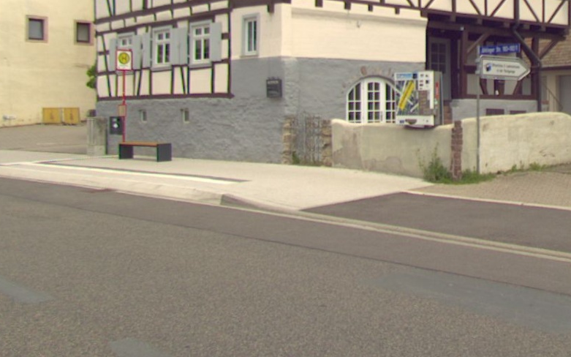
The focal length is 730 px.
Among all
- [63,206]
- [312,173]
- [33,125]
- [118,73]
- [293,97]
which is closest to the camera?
[63,206]

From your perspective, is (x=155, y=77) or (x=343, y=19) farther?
(x=155, y=77)

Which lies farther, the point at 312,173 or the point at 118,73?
the point at 118,73

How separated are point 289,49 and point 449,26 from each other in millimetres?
5377

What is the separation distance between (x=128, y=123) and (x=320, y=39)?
773 cm

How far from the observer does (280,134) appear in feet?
58.0

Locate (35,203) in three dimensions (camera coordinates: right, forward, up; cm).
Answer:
(-414, 1375, -35)

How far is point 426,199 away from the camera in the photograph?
11.6m

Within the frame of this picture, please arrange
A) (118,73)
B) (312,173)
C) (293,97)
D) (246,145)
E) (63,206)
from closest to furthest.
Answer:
(63,206), (312,173), (293,97), (246,145), (118,73)

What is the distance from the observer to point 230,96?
1925 centimetres

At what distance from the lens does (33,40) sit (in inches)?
1806

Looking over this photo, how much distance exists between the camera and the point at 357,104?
18775 millimetres

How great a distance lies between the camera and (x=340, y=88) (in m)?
18.4

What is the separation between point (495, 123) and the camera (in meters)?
21.2

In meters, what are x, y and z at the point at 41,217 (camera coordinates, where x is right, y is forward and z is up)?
(-3.42, 11.64, -0.51)

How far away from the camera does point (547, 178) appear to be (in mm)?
13051

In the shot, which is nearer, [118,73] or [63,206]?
[63,206]

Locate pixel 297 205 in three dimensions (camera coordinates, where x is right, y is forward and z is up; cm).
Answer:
(23, 1168, -40)

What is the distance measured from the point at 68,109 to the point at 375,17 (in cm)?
3200

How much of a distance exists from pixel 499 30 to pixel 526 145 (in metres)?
8.00

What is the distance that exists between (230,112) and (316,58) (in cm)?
273

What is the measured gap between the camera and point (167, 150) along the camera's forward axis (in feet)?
66.0

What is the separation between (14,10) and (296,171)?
34234 mm
